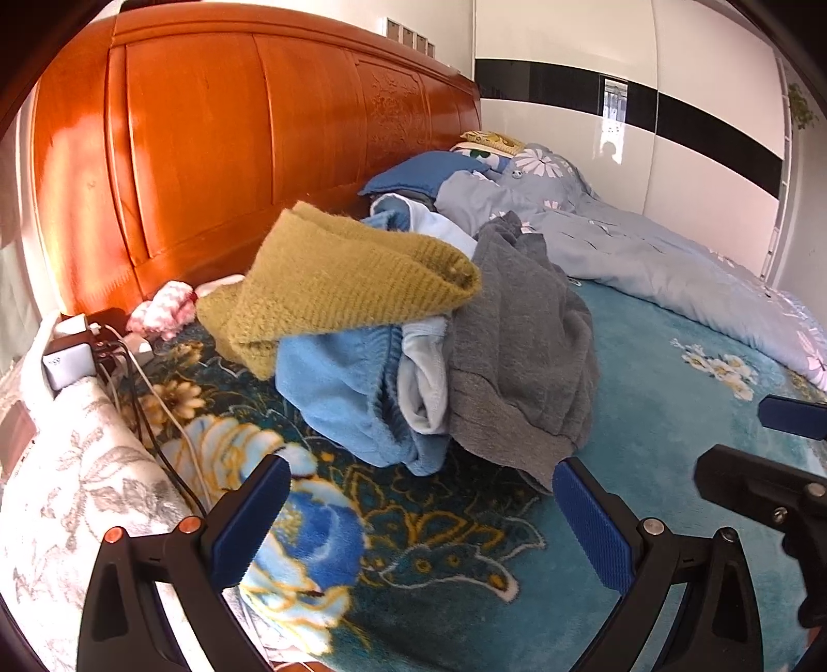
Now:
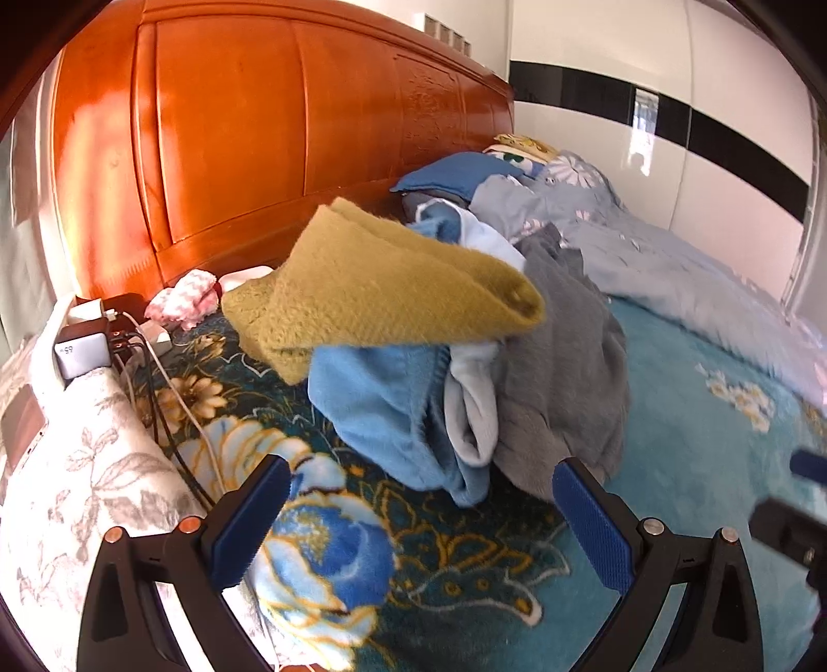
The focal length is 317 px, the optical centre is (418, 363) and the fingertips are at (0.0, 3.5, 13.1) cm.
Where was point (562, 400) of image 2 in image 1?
[513, 369]
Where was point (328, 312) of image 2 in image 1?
[287, 304]
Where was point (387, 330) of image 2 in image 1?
[339, 314]
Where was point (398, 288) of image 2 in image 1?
[346, 275]
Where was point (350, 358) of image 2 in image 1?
[312, 347]
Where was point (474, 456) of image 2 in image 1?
[425, 426]
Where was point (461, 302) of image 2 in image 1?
[402, 281]
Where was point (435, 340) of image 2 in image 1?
[383, 320]
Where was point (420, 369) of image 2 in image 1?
[377, 352]
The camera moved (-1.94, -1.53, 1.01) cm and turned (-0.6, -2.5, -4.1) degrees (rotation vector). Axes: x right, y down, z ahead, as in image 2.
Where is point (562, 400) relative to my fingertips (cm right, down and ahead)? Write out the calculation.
In image 1: (513, 369)
Lens distortion: too large to triangulate
Estimated depth: about 16.9 cm
Right of the camera: about 8.3 cm
Down from the camera: about 2.1 cm
Offset = (right, down, depth) - fingertips = (8.3, 2.1, 16.9) - (0.0, 3.5, 13.1) = (8.3, -1.4, 3.8) cm
Between the fingers? no
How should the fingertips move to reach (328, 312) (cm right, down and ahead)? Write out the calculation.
In image 1: (287, 304)
Lens distortion: too large to triangulate
Estimated depth: about 17.8 cm
Right of the camera: about -5.2 cm
Down from the camera: about -3.0 cm
Offset = (right, down, depth) - fingertips = (-5.2, -3.0, 17.8) - (0.0, 3.5, 13.1) = (-5.2, -6.5, 4.7) cm
Between the fingers? no
